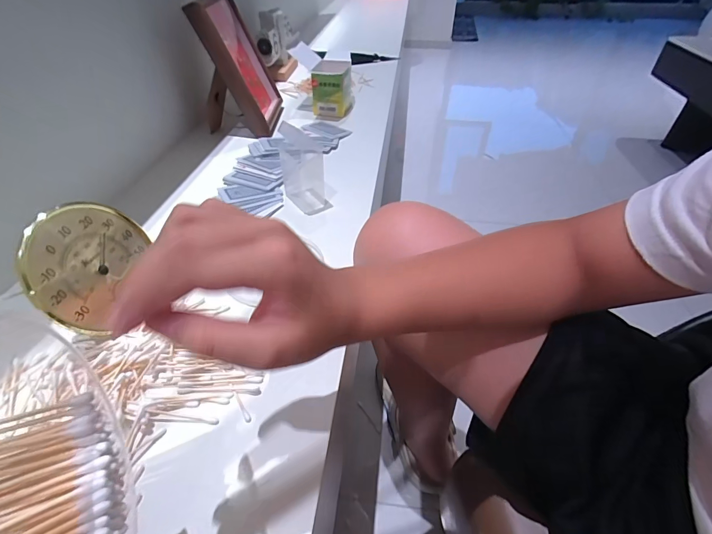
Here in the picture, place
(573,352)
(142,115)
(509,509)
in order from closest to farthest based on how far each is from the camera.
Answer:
(573,352) < (509,509) < (142,115)

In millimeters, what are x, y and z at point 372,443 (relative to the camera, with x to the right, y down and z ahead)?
(40, 436, 903)

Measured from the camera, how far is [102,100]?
2.300 feet

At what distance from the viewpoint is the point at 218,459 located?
27.9cm

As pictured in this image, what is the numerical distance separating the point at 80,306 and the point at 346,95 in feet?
2.072

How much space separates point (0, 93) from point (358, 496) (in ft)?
3.532

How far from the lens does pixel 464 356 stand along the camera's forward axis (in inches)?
12.71

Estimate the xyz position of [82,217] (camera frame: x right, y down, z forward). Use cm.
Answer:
(-25.3, -4.6, 33.9)

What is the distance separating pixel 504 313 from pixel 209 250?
0.681 feet

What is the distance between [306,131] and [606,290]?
22.82 inches

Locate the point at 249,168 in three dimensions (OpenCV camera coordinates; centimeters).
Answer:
(-16.9, -15.7, 58.3)

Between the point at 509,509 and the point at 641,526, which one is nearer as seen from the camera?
the point at 641,526

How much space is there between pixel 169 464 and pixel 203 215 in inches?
8.33

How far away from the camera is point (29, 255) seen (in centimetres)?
29.9

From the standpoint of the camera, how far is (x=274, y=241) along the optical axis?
16.9 cm

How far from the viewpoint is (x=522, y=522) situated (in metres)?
0.368

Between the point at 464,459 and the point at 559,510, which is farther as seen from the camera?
the point at 464,459

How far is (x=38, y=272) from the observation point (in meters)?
0.301

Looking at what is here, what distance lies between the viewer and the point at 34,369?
13.42 inches

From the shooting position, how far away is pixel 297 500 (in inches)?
10.15

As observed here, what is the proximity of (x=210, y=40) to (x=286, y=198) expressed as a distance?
27.4 cm

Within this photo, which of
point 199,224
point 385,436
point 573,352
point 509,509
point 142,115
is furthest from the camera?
point 142,115

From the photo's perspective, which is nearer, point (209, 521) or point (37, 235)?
point (209, 521)
